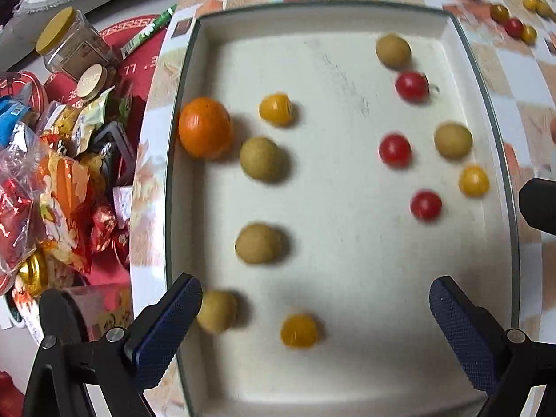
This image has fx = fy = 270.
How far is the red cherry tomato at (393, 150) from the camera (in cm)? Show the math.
Physical size ≈ 2.0 cm
Endpoints: (378, 150), (411, 150)
Apparent size = 411 - 378 = 33 px
Depth = focal length × physical size / apparent size = 270 × 2.0 / 33 = 16.4 cm
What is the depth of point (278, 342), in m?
0.157
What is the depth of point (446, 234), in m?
0.167
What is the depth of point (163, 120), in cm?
19.0
